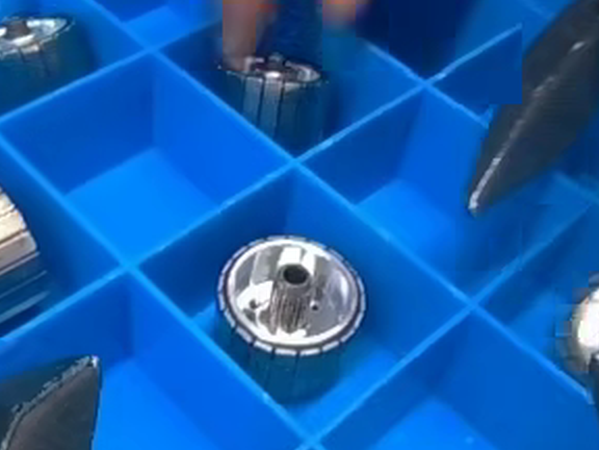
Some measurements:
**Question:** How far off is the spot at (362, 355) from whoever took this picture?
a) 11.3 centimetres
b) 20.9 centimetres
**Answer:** b

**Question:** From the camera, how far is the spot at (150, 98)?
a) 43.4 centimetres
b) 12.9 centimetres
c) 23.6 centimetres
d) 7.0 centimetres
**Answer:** c

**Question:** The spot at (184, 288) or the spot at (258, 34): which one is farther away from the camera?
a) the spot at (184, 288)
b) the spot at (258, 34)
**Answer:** b

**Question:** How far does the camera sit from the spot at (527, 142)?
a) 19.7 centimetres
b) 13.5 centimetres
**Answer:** a

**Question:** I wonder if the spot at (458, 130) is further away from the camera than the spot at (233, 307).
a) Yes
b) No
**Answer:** a

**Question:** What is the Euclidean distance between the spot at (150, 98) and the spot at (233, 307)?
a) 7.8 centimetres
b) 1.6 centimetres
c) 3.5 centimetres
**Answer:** a

